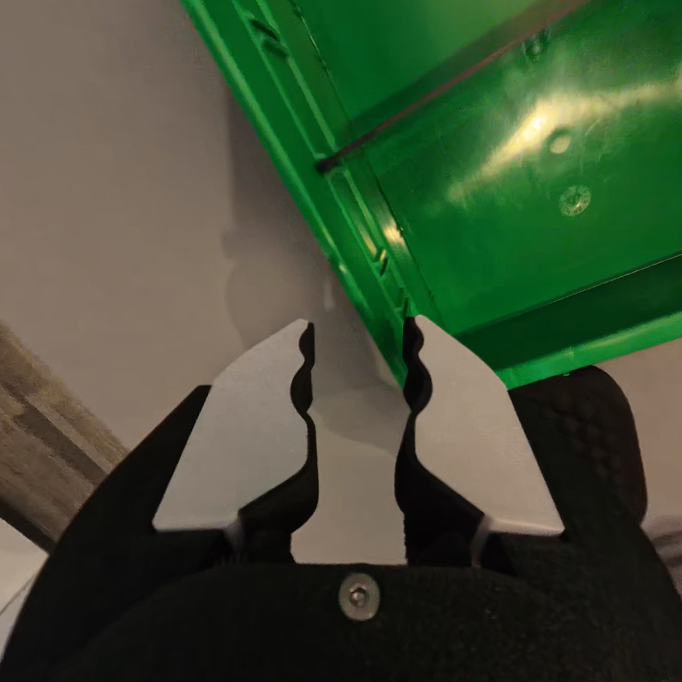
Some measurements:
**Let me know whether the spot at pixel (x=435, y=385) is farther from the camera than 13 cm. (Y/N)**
N.

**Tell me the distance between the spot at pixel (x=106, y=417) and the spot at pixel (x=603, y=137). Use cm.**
About 43.7 cm.

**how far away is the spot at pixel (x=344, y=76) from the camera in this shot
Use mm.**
About 184 mm.

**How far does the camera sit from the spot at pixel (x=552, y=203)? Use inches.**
About 7.6 in.

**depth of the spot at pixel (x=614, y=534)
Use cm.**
About 5.8 cm.

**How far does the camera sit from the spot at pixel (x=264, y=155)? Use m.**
About 0.213 m.

